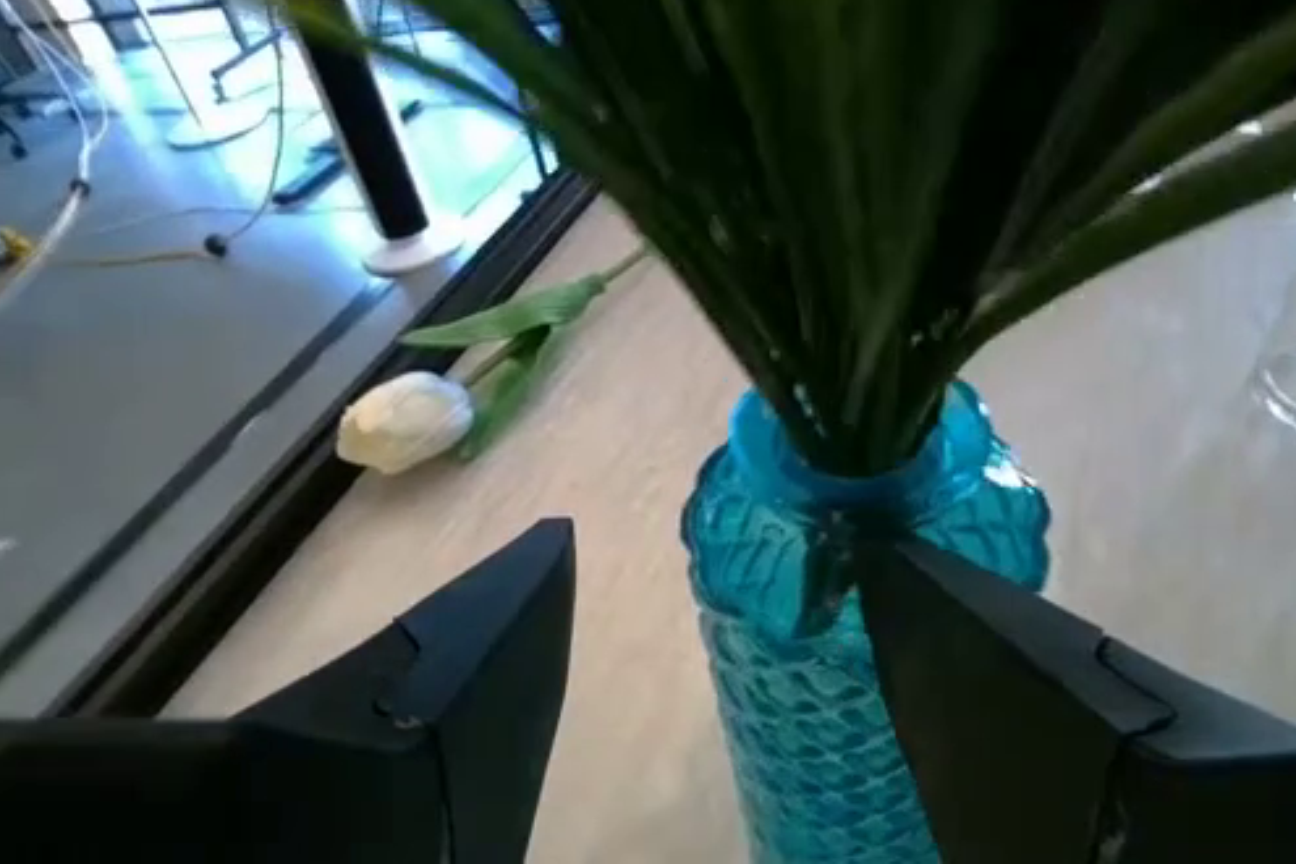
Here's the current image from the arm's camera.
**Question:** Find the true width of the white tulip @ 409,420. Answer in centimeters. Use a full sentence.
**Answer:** For the white tulip @ 409,420, the width is 3.1 centimeters.

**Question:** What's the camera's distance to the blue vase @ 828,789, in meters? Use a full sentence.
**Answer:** The distance between the lens and the blue vase @ 828,789 is 0.135 meters.

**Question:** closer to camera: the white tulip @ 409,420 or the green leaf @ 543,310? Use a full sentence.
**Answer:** For the white tulip @ 409,420 versus the green leaf @ 543,310, closer to the camera is the white tulip.

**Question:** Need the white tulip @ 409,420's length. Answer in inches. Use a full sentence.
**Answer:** The true length of the white tulip @ 409,420, not its pixel size, is 2.0 inches.

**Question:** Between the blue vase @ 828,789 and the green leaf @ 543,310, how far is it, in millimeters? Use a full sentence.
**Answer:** The blue vase @ 828,789 lies at a distance from the green leaf @ 543,310 of about 261 millimeters.

